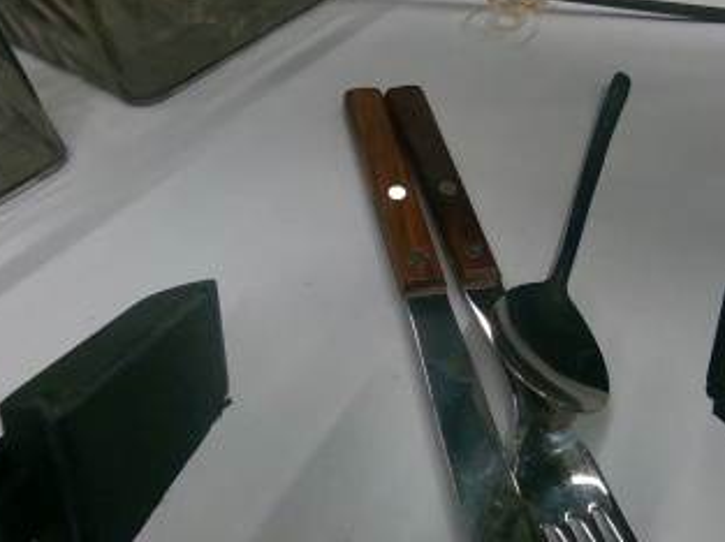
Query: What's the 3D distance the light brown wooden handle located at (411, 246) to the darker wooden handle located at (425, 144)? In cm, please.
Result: 4.7
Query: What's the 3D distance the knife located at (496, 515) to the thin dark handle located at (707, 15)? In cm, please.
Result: 30.6
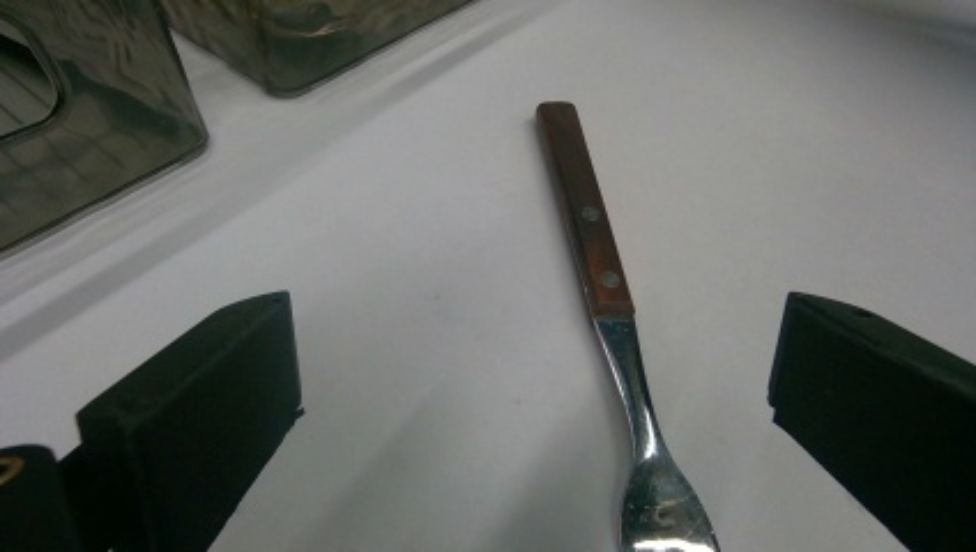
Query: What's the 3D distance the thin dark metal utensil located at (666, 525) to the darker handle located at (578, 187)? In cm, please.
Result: 10.5
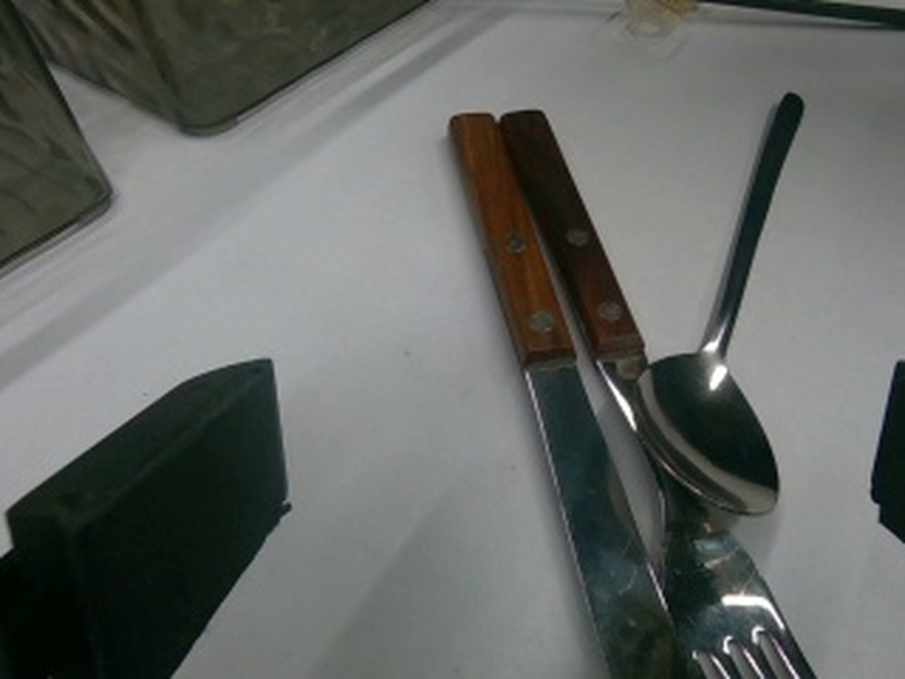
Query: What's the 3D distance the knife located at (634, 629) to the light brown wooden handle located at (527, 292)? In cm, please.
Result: 8.0
